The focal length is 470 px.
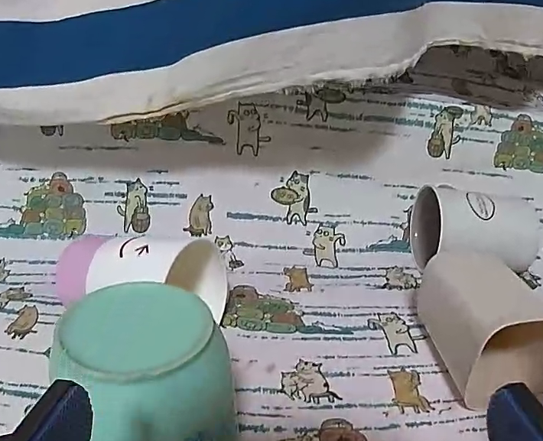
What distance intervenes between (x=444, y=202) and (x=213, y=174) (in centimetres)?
21.8

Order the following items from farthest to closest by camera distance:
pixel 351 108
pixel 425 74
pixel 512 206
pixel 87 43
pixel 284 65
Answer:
pixel 425 74 > pixel 351 108 > pixel 512 206 > pixel 87 43 > pixel 284 65

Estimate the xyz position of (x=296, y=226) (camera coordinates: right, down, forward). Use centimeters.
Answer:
(2.4, 0.6, 46.1)

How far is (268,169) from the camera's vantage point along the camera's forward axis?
0.459 meters

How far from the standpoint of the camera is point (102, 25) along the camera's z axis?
0.365 m

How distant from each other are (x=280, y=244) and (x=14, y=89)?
0.943 feet

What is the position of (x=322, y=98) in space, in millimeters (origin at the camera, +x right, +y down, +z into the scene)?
(48, -118, 439)

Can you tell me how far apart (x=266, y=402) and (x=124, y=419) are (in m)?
0.125

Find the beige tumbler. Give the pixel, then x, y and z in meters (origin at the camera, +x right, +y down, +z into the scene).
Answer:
(495, 327), at (0.125, 0.059, 0.236)

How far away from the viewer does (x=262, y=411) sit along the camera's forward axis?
0.262 metres

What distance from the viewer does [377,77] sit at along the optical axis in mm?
338

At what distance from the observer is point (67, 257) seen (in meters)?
0.315

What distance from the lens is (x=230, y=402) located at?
0.201 metres

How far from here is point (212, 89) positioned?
0.348 m

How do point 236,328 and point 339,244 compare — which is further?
point 339,244

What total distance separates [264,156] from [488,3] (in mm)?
262

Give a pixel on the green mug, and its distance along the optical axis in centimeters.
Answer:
[151, 411], 16.4 centimeters

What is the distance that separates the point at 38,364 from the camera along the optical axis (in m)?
0.287

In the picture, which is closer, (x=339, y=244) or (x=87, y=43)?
(x=87, y=43)
